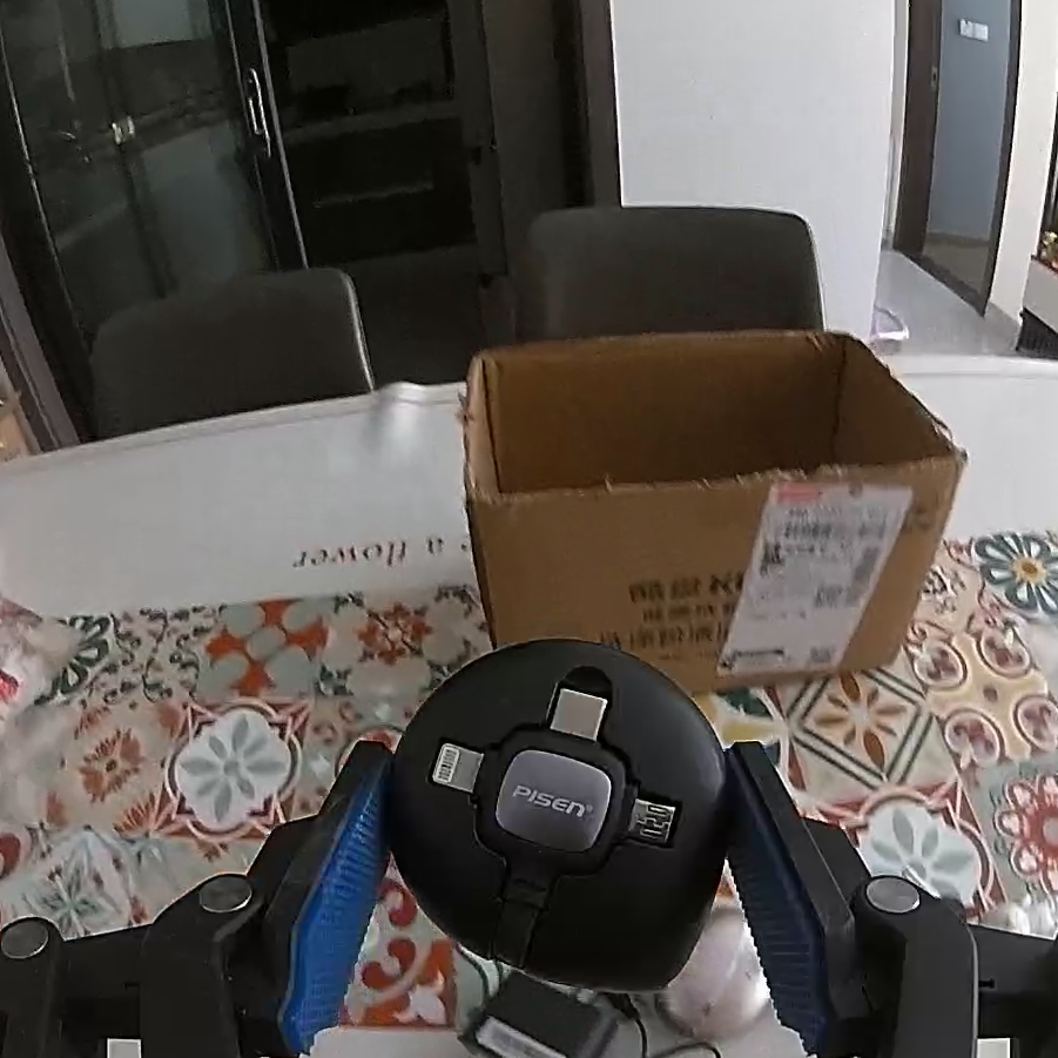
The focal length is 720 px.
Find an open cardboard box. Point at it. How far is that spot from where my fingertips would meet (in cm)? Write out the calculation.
Where the fingertips would meet: at (555, 763), depth ≈ 13.1 cm
Open cardboard box: at (707, 506), depth ≈ 31.3 cm
Forward = object depth - fingertip depth = 31.3 - 13.1 = 18.2 cm
Right of the fingertips ≈ 6.7 cm
Down from the fingertips ≈ -6.5 cm
Total distance = sqrt(forward^2 + right^2 + down^2) = sqrt(18.2^2 + 6.7^2 + (-6.5)^2) = 20.5 cm
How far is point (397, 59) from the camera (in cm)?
270.0
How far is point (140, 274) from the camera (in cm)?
147.7
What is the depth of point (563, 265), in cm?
82.6
